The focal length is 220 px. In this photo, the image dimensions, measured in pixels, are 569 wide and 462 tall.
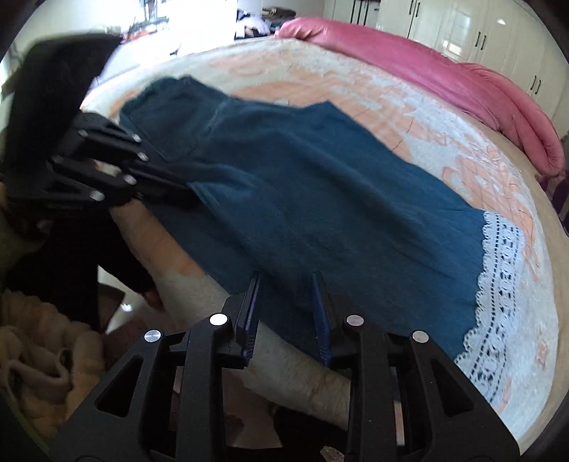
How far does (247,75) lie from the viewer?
1.180 ft

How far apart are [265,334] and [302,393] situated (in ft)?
0.167

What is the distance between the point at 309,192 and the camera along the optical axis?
0.168m

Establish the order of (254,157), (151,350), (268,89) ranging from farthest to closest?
(268,89) > (254,157) > (151,350)

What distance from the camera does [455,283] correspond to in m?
0.126

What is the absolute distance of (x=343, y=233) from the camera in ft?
0.489

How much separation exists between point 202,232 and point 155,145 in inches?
4.83

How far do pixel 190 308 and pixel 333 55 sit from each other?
803 mm

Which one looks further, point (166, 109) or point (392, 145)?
point (392, 145)

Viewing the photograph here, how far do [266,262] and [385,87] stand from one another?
0.529 m

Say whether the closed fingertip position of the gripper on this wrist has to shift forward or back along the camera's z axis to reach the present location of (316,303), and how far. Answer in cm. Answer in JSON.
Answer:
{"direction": "back", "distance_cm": 3.7}

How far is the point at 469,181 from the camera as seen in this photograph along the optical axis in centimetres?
23.0

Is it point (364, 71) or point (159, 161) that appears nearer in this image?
point (159, 161)

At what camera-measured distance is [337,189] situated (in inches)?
6.63

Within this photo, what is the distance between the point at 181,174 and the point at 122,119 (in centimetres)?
13.4

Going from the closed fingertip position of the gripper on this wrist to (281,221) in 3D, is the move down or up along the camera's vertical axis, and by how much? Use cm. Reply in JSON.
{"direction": "up", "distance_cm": 4.0}

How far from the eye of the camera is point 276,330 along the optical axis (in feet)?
0.418

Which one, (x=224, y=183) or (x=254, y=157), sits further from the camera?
(x=254, y=157)

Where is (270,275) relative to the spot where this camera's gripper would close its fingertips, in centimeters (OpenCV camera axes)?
(-1.0, -0.6, 0.4)

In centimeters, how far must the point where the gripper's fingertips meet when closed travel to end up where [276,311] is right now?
1.8

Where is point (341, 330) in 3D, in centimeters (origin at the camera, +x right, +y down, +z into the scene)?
(2.1, 3.8, 7.1)

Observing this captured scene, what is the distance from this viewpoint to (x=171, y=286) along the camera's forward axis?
15.8 centimetres

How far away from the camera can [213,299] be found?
0.472 ft

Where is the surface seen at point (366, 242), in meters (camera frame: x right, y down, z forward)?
(0.058, 0.011, 0.146)

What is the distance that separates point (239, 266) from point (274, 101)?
26.4 cm

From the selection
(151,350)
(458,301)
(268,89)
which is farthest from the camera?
(268,89)

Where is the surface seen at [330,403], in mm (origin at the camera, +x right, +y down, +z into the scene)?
(31, 121, 110)
